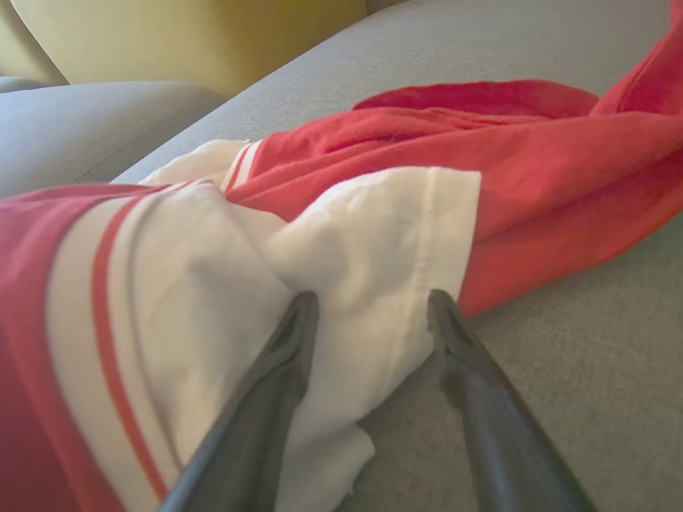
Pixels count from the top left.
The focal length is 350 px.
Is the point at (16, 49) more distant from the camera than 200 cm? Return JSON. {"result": false}
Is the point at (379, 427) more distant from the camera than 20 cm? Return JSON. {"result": false}
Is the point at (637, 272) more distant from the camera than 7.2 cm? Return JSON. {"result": true}
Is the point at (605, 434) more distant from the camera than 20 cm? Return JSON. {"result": false}
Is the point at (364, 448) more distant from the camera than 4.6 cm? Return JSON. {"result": true}
